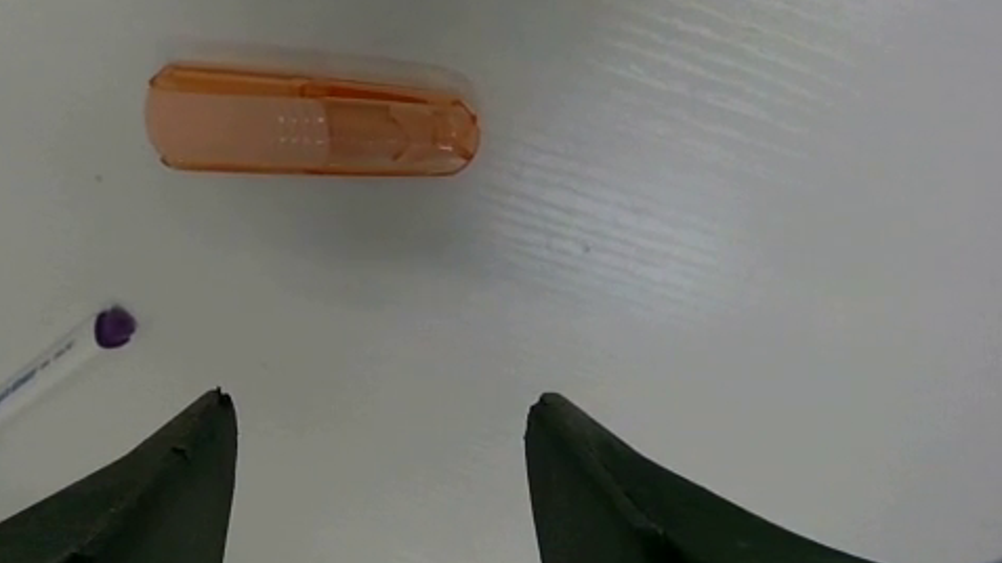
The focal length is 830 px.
Which has less clearance from the photo's bottom edge, the purple-ended pen @ x=24, y=391 or the loose orange cylinder @ x=311, y=122?
the purple-ended pen
As a shutter curtain closes across the frame starting from the right, which is hidden last, the loose orange cylinder @ x=311, y=122 or the purple-ended pen @ x=24, y=391?
the purple-ended pen
Would 'it's to the left of the loose orange cylinder @ x=311, y=122' be a correct hint for locating the purple-ended pen @ x=24, y=391 in this photo?
yes
